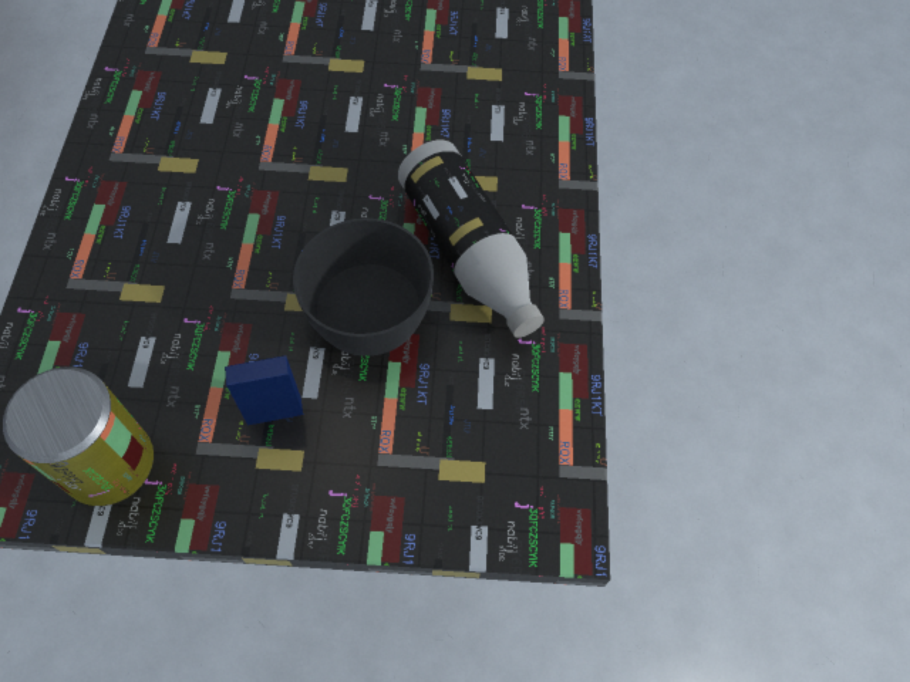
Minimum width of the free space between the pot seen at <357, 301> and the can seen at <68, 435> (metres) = 0.158
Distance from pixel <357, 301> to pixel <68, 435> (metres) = 0.273
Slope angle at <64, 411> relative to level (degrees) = 0
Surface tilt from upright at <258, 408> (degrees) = 0
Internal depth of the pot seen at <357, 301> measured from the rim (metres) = 0.055
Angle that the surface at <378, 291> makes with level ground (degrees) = 0
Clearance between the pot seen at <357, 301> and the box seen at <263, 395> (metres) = 0.044
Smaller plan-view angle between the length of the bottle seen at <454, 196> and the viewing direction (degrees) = 29
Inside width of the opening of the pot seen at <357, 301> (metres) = 0.115
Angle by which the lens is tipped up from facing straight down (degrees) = 28
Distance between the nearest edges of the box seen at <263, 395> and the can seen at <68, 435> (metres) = 0.078
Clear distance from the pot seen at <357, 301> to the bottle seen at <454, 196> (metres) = 0.022
